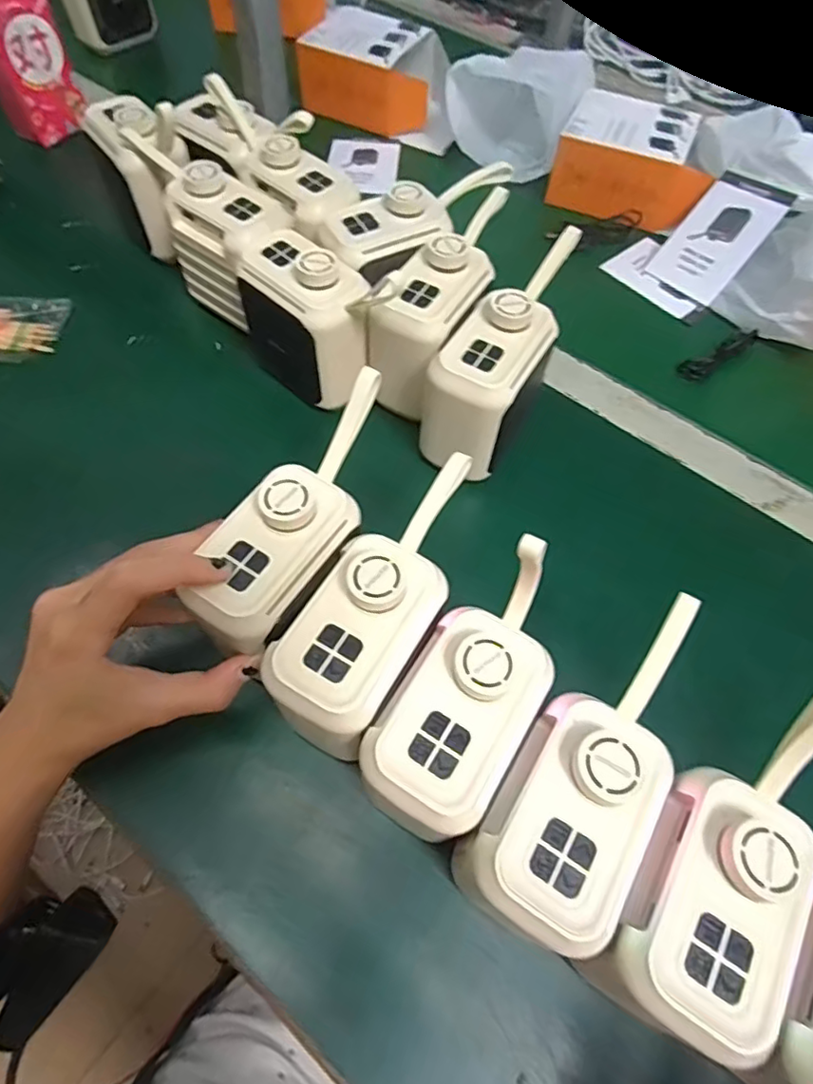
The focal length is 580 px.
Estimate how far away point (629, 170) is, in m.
0.51
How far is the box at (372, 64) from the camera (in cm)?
60.1
